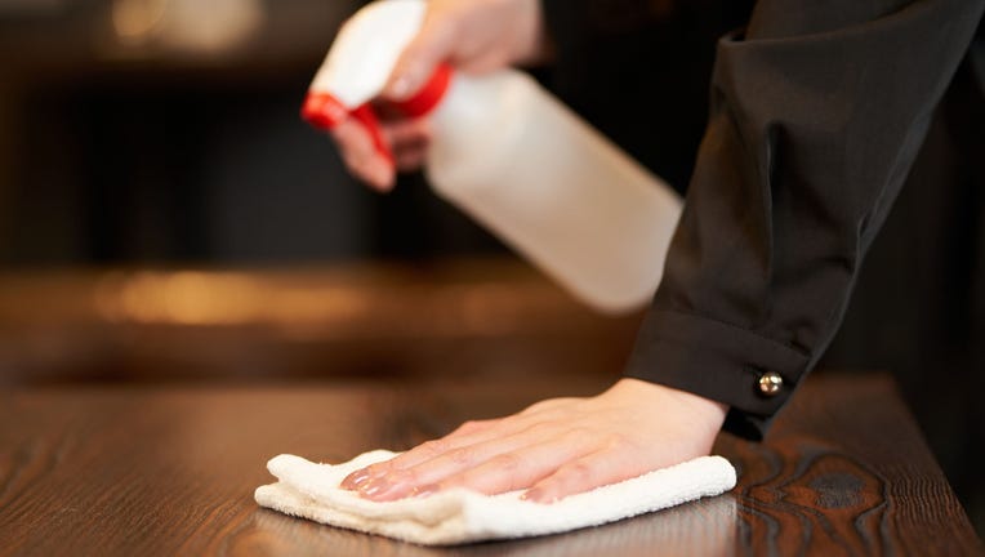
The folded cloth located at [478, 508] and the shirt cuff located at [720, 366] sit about one hundred eighty-four millimetres from each other.
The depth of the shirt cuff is nine hundred fifty-six millimetres.
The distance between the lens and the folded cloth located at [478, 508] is eight hundred nineteen millimetres.
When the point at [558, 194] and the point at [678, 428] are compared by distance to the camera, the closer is the point at [678, 428].
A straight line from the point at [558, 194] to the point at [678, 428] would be three hundred thirty-two millimetres long.
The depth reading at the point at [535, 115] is one thousand two hundred twenty-four millimetres.
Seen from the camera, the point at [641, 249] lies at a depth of one thousand two hundred sixty-three millimetres.
